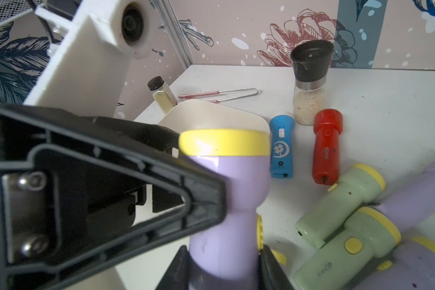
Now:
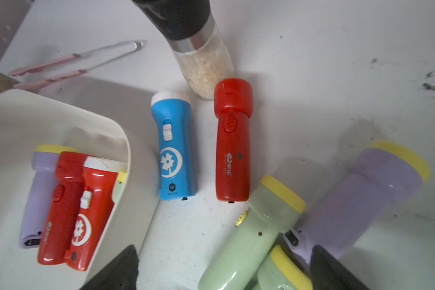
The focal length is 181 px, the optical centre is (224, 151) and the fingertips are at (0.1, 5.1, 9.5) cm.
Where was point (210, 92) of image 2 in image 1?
[310, 118]
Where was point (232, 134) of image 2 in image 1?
[329, 137]
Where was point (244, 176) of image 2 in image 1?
[336, 164]
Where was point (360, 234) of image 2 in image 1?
[433, 208]
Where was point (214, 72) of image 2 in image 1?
[317, 105]
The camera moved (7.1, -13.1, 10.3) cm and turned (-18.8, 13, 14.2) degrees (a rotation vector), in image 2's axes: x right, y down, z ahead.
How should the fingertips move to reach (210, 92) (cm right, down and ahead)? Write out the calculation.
In image 1: (310, 118)
Lens distortion: small
With the camera's turn undone = (310, 118) rotated by (18.8, -13, -14.2) degrees = (253, 39)
Shift in y = 39 - 92 = -53 px
Pixels from centre = 39 - 151 = -112 px
Depth = (focal length · move down - pixels from centre · move ahead) / shift = (181 · (-13.1) - (-112) · 10.3) / (-53) = (-2371.1 - (-1153.6)) / (-53) = -1217.5 / (-53) = 23.0 cm
Right of the camera ≈ -1.7 cm
Down from the camera ≈ -7.0 cm
From the fingertips = (right, down, depth) - fingertips = (-1.7, -7.0, 23.0) - (0.1, 5.1, 9.5) = (-1.8, -12.1, 13.5) cm
Between the fingers? no
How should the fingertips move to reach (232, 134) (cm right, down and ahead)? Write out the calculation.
In image 1: (329, 137)
Lens distortion: small
With the camera's turn undone = (329, 137) rotated by (18.8, -13, -14.2) degrees = (274, 57)
Shift in y = 57 - 134 = -77 px
Pixels from centre = 57 - 151 = -94 px
Depth = (focal length · move down - pixels from centre · move ahead) / shift = (181 · (-13.1) - (-94) · 10.3) / (-77) = (-2371.1 - (-968.2)) / (-77) = -1402.9 / (-77) = 18.2 cm
Right of the camera = (x - centre x) · depth / focal length = (232 - 224) · 18.2 / 181 = 0.8 cm
Down from the camera = (y - centre y) · depth / focal length = (134 - 151) · 18.2 / 181 = -1.7 cm
From the fingertips = (right, down, depth) - fingertips = (0.8, -1.7, 18.2) - (0.1, 5.1, 9.5) = (0.7, -6.8, 8.7) cm
Between the fingers? no
